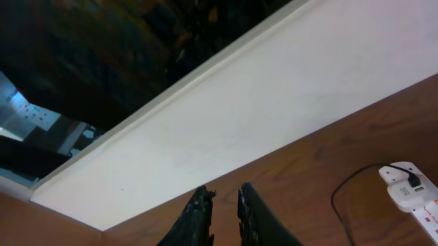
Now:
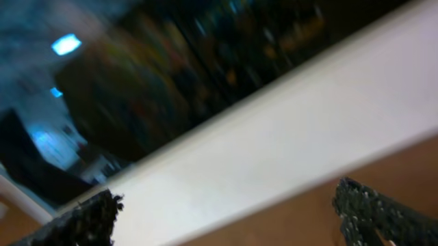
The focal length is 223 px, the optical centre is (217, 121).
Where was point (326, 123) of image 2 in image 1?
[325, 65]
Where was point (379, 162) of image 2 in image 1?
[380, 106]
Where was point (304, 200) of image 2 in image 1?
[296, 152]
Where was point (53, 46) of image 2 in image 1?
out of view
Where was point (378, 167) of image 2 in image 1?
[379, 113]
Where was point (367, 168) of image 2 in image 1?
[367, 114]
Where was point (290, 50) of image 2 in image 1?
out of view
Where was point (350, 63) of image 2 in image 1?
out of view
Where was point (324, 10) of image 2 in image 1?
out of view
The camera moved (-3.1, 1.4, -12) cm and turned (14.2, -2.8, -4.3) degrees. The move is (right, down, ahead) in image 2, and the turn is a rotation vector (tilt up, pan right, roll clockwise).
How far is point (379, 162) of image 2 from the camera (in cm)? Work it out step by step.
Match in image 1: (380, 106)
Lens distortion: small
With the camera's turn undone = (380, 106) rotated by (-14.2, 2.8, 4.3) degrees = (400, 176)
Shift in x = 400 - 379 = 21 px
Pixels from centre = 400 - 217 = 183 px
Depth = (focal length * move right - pixels from centre * move ahead) / shift = (223 * (-3.1) - 183 * (-12)) / 21 = (-691.3 - (-2196)) / 21 = 1504.7 / 21 = 71.7 cm
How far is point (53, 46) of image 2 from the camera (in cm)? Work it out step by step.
Match in image 1: out of view, so can't triangulate
Depth ~ 81.5 cm
